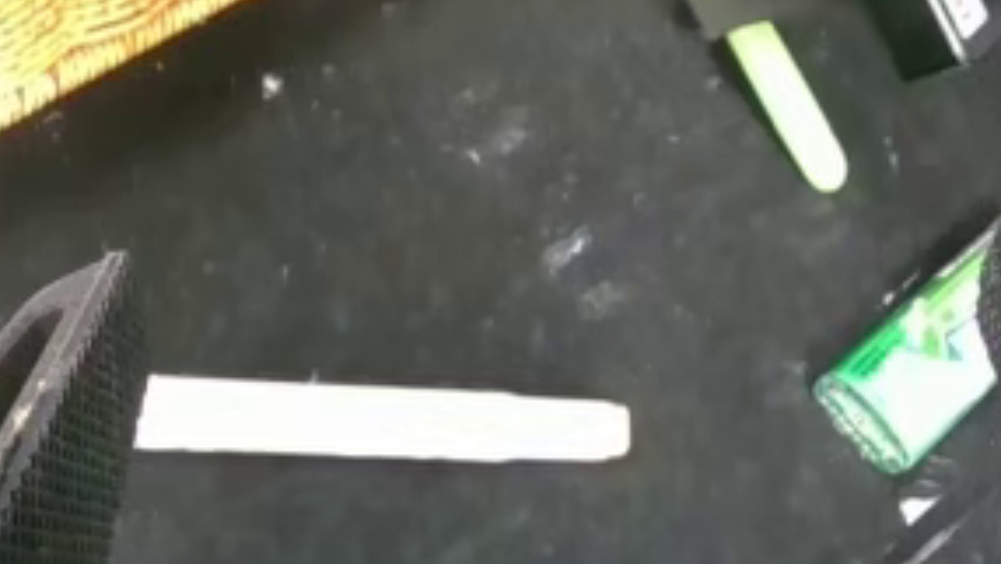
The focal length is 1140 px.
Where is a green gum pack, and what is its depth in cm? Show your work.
Location: (911, 373)
Endpoints: (897, 311), (979, 402)
Apparent size = √((979 − 897)² + (402 − 311)²) = 122 px
True size ≈ 3.1 cm
Depth = focal length × true size / apparent size = 1140 × 3.1 / 122 = 29.0 cm
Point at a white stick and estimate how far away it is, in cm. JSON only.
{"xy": [383, 422], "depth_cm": 26.8}
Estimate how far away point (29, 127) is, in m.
0.286
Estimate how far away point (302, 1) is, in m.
0.309
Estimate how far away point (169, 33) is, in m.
0.298
